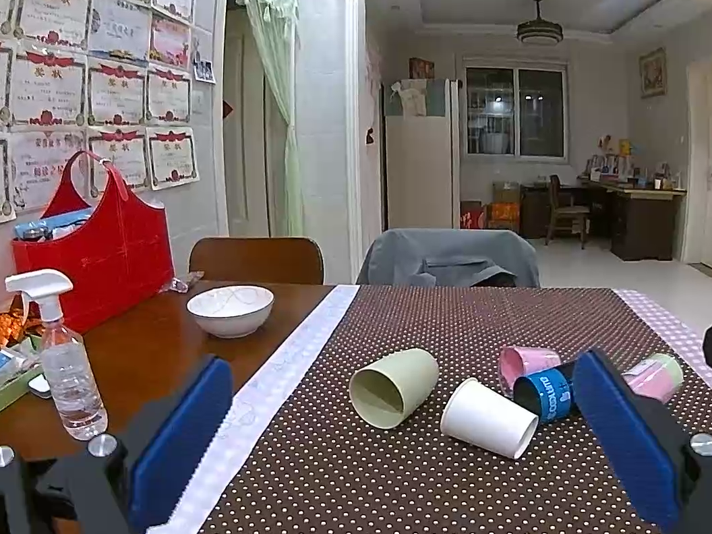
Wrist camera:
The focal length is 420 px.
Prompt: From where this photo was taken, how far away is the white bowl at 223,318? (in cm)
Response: 65.4 cm.

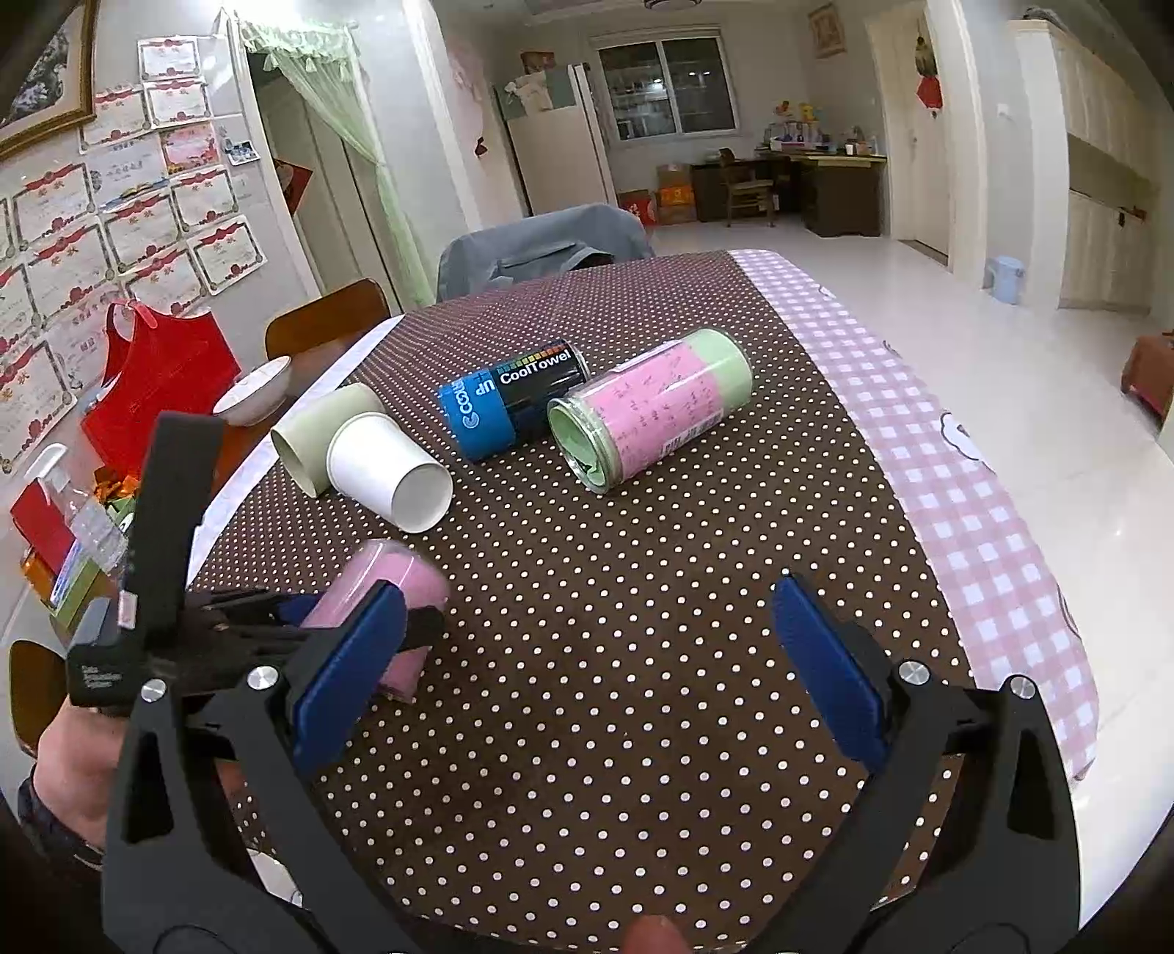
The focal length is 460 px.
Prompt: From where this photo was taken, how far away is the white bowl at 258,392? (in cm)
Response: 55.5 cm.

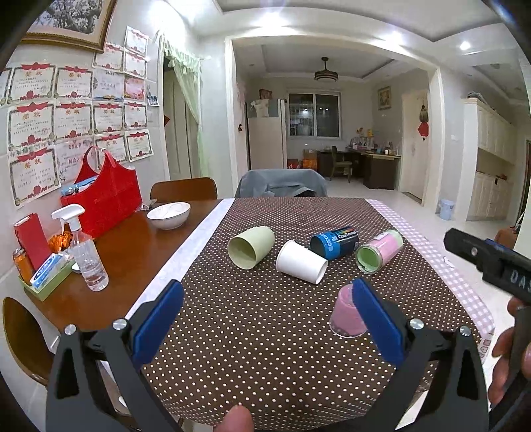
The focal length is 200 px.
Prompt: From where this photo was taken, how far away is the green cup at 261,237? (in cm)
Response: 45.0 cm.

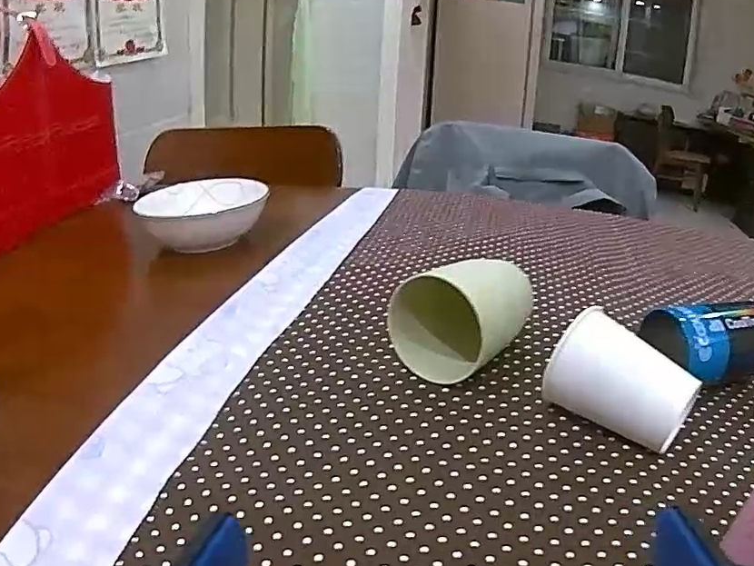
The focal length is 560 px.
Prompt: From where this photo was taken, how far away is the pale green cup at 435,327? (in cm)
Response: 41.1 cm.

